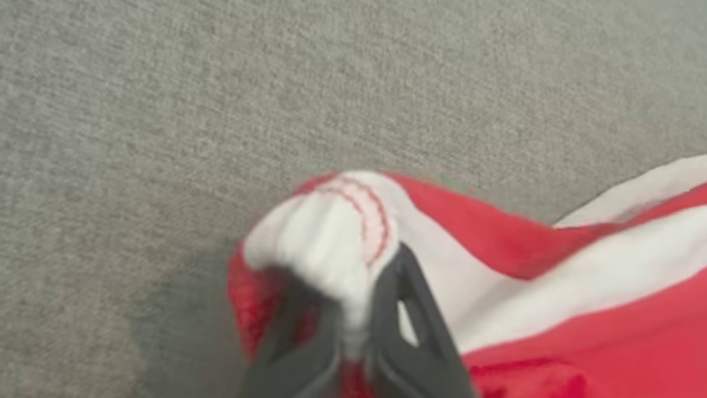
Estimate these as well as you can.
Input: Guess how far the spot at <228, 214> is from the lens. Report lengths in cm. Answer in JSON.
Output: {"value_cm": 14.1}
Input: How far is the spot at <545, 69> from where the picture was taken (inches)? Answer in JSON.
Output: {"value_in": 8.6}
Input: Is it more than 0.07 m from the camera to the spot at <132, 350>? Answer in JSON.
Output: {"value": true}
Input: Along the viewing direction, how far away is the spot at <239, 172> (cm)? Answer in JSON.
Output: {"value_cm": 14.5}
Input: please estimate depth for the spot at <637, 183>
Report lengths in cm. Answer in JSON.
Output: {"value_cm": 21.7}
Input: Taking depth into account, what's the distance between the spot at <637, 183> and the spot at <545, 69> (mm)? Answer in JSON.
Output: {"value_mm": 47}
